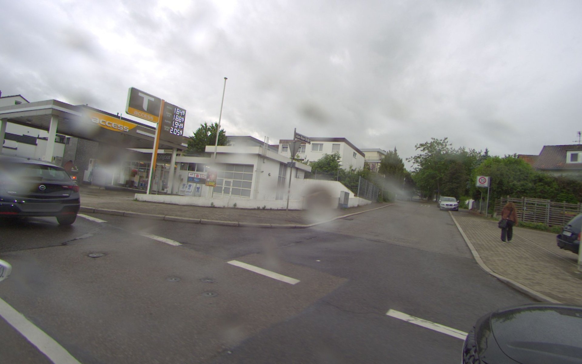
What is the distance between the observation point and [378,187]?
3243 centimetres

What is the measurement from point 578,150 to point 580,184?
12.5m

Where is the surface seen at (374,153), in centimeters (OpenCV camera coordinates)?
(2074, -891, 7529)

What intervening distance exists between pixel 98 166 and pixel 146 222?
1758 centimetres

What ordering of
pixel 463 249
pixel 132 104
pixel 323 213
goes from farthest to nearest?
pixel 323 213 > pixel 132 104 > pixel 463 249

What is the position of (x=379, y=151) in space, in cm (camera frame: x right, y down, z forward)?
(2166, -921, 7462)

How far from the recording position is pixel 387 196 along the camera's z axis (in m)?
37.5

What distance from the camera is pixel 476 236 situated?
13.4 m

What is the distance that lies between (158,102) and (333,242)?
11606 mm

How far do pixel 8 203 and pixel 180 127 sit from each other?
11.3m

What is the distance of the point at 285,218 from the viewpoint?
1298cm

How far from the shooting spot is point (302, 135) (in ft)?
41.0

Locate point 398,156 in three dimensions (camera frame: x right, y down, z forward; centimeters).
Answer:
(1515, -458, 4272)

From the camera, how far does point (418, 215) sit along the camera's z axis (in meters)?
21.7

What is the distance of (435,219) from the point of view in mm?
20581

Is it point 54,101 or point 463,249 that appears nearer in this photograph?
point 463,249

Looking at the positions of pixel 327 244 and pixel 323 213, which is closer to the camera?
pixel 327 244

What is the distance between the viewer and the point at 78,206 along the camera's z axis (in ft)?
21.4

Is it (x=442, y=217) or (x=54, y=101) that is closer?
(x=54, y=101)

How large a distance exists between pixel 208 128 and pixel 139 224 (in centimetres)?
3694

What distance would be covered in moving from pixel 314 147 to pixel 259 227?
123 ft

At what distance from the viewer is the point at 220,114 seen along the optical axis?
15.3 metres

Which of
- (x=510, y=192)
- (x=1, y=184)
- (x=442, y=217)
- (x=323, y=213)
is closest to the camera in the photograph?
(x=1, y=184)
